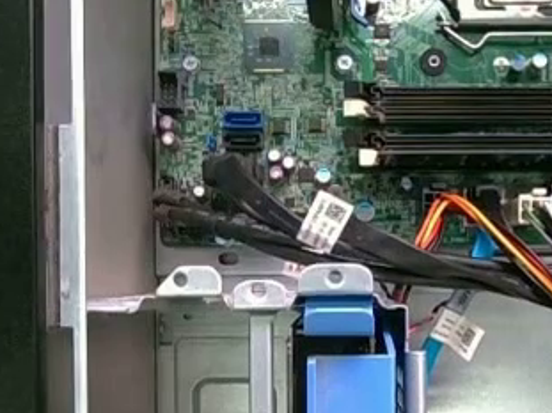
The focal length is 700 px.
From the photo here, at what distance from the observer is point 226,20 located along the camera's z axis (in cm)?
31.9

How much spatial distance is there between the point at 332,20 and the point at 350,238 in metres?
0.093

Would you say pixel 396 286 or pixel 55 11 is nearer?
pixel 55 11

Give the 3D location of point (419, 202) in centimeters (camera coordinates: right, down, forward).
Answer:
(6.2, -0.1, 30.2)

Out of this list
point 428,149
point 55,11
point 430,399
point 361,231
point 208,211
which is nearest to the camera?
point 55,11

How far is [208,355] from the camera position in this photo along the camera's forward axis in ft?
1.045

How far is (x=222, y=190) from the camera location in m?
0.265

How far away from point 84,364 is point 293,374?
1.88 inches

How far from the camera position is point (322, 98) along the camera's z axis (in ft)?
1.022

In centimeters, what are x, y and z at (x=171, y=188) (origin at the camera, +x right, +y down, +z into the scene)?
(-4.3, -0.7, 30.4)

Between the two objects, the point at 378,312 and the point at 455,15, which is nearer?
the point at 378,312

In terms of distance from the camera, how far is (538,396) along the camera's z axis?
307 millimetres

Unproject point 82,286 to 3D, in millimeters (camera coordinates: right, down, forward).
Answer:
(-42, 18, 158)

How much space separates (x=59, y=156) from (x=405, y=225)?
0.579 ft

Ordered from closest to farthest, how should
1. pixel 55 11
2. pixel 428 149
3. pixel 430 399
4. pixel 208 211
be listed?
pixel 55 11 < pixel 208 211 < pixel 428 149 < pixel 430 399

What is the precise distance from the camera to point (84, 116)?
0.163 metres

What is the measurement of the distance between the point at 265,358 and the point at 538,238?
17.1 centimetres

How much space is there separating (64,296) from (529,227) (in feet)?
0.661

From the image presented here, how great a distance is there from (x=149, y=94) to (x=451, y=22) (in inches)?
5.29

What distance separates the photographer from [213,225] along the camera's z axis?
25.9 cm

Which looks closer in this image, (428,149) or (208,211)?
(208,211)

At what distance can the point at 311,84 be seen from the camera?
12.30 inches

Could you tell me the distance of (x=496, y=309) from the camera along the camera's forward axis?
312mm
